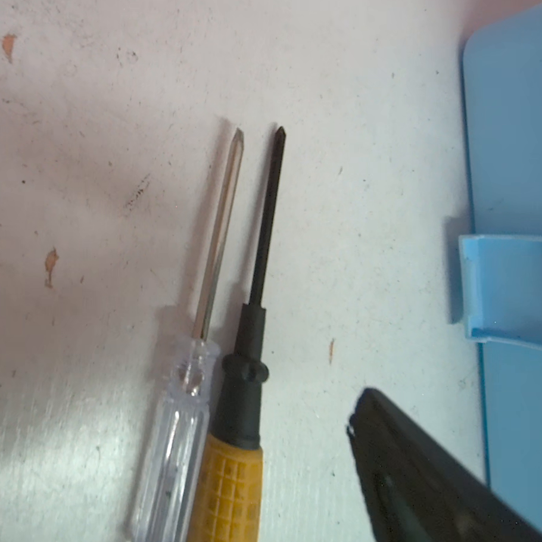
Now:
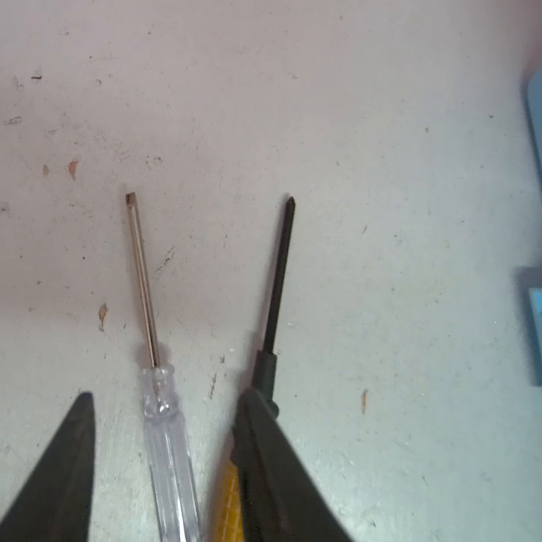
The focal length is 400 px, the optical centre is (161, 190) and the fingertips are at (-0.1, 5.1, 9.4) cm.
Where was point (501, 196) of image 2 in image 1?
[440, 149]
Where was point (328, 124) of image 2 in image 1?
[315, 50]
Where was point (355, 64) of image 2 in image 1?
out of view
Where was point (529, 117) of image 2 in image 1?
[462, 79]
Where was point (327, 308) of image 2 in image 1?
[305, 254]
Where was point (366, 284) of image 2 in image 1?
[339, 230]
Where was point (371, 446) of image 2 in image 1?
[335, 396]
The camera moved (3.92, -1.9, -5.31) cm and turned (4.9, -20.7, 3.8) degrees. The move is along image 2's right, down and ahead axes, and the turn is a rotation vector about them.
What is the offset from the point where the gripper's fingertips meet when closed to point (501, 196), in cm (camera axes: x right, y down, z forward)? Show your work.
Match in image 1: (440, 149)
Lens distortion: small
With the camera's turn undone = (440, 149) rotated by (-4.9, 20.7, -3.8) degrees = (735, 141)
Disparity in x = 735 - 501 = 234 px
Pixels from centre = 735 - 161 = 574 px
Depth = (focal length * move right - pixels from centre * move ahead) / disparity = (400 * 3.92 - 574 * (-5.31)) / 234 = (1568 - (-3047.94)) / 234 = 4615.94 / 234 = 19.7 cm
Right of the camera = (x - centre x) * depth / focal length = (501 - 161) * 19.7 / 400 = 16.7 cm
Down from the camera = (y - centre y) * depth / focal length = (196 - 190) * 19.7 / 400 = 0.3 cm
Offset = (right, down, depth) - fingertips = (16.7, 0.3, 19.7) - (-0.1, 5.1, 9.4) = (16.8, -4.8, 10.3) cm
Between the fingers? no
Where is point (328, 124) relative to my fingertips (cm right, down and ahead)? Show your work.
Match in image 1: (315, 50)
Lens distortion: small
With the camera's turn undone = (315, 50) rotated by (-4.9, 20.7, -3.8) degrees = (497, 42)
Disparity in x = 497 - 328 = 169 px
Pixels from centre = 497 - 161 = 336 px
Depth = (focal length * move right - pixels from centre * move ahead) / disparity = (400 * 3.92 - 336 * (-5.31)) / 169 = (1568 - (-1784.16)) / 169 = 3352.16 / 169 = 19.8 cm
Right of the camera: about 8.3 cm
Down from the camera: about -3.1 cm
Offset = (right, down, depth) - fingertips = (8.3, -3.1, 19.8) - (-0.1, 5.1, 9.4) = (8.4, -8.2, 10.4) cm
Between the fingers? no
